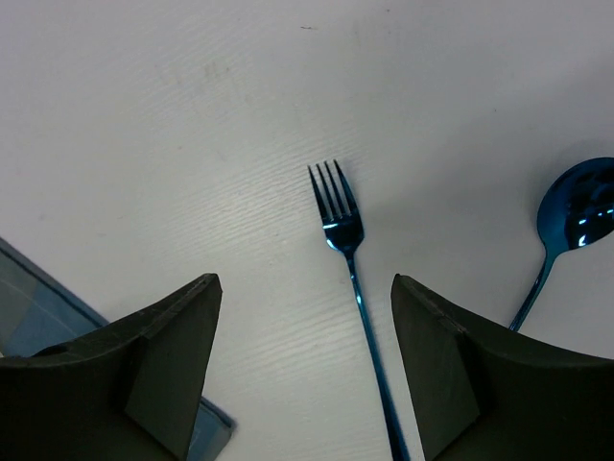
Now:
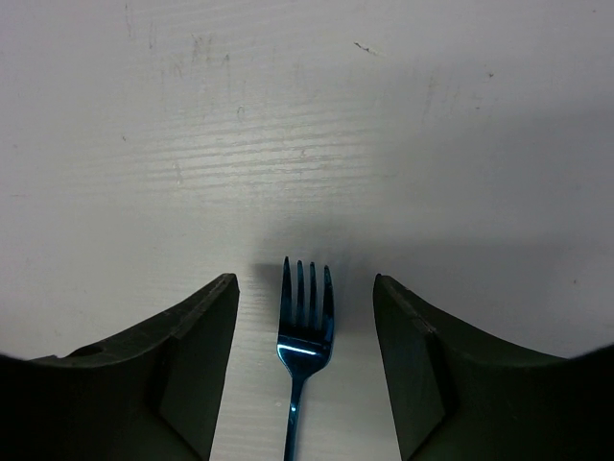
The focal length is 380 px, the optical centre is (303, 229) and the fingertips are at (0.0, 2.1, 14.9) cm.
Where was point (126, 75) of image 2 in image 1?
[168, 107]
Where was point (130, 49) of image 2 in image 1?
[166, 90]
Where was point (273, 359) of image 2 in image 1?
[328, 251]
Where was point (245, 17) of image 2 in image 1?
[230, 41]
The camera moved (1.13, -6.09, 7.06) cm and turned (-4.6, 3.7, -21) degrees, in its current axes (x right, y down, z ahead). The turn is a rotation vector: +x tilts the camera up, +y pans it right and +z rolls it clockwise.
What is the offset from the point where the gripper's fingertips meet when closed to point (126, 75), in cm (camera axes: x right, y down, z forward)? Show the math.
Same point in image 1: (168, 107)
Lens distortion: small
Corrected for the turn = (168, 107) rotated by (4.6, -3.7, 21) degrees = (197, 22)
Disparity in x = 197 - 126 = 71 px
Pixels from centre = 197 - 303 = -106 px
Depth = (focal length * move right - pixels from centre * move ahead) / disparity = (380 * 1.13 - (-106) * 7.06) / 71 = (429.4 - (-748.36)) / 71 = 1177.76 / 71 = 16.6 cm
Right of the camera ~ -7.9 cm
Down from the camera ~ -6.8 cm
Offset = (right, down, depth) - fingertips = (-7.9, -6.8, 16.6) - (0.0, 2.1, 14.9) = (-7.9, -8.9, 1.7) cm
Would closing now pinch that exact spot? no
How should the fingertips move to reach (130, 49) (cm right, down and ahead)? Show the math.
Same point in image 1: (166, 90)
Lens distortion: small
Corrected for the turn = (166, 90) rotated by (4.6, -3.7, 21) degrees = (201, 4)
Disparity in x = 201 - 130 = 71 px
Pixels from centre = 201 - 303 = -102 px
Depth = (focal length * move right - pixels from centre * move ahead) / disparity = (380 * 1.13 - (-102) * 7.06) / 71 = (429.4 - (-720.12)) / 71 = 1149.52 / 71 = 16.2 cm
Right of the camera ~ -7.5 cm
Down from the camera ~ -7.8 cm
Offset = (right, down, depth) - fingertips = (-7.5, -7.8, 16.2) - (0.0, 2.1, 14.9) = (-7.5, -9.9, 1.3) cm
Would closing now pinch that exact spot? no
